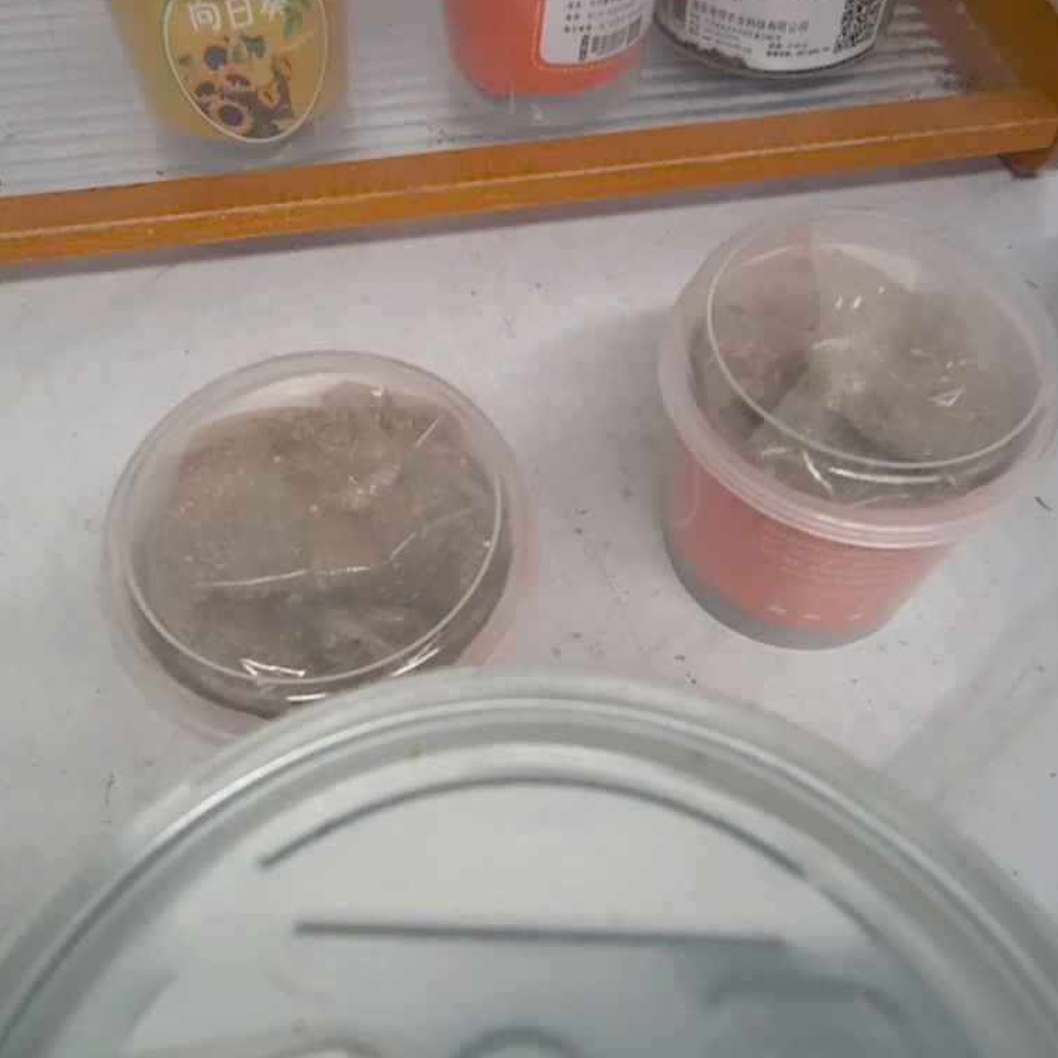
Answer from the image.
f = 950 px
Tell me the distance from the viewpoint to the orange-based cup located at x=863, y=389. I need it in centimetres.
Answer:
17.7
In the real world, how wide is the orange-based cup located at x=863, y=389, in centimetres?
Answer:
6.6
